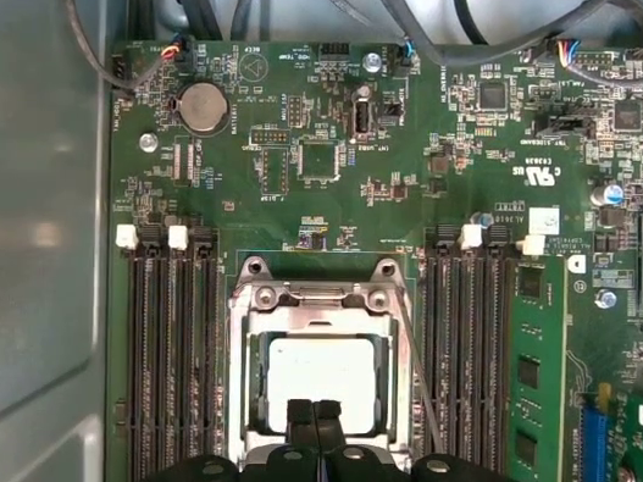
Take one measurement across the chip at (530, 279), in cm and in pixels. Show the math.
Real span ≈ 1.2 cm
Opposite edges: (530, 266), (530, 297)
Apparent span = 297 - 266 = 31 px
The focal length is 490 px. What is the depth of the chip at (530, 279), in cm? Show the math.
Depth = focal length × real span / apparent span = 490 × 1.2 / 31 = 19.0 cm
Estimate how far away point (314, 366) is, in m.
0.196
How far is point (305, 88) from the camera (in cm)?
20.6
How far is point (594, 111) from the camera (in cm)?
20.4
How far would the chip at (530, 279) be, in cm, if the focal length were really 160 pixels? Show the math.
Depth = focal length × real span / apparent span = 160 × 1.2 / 31 = 6.2 cm
